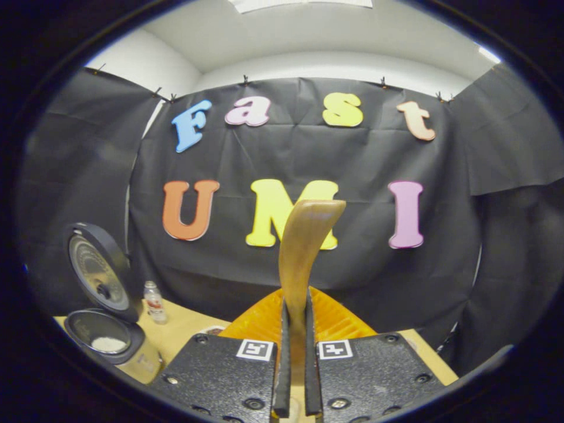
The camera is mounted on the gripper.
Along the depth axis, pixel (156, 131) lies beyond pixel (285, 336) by 81.1 cm.
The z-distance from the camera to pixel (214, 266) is 75.4 cm.
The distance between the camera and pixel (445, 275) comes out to 56.9 cm.
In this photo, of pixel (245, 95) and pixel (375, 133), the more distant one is pixel (245, 95).
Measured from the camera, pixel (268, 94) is 87.9 cm away.
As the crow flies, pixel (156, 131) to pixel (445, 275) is 179.5 cm.
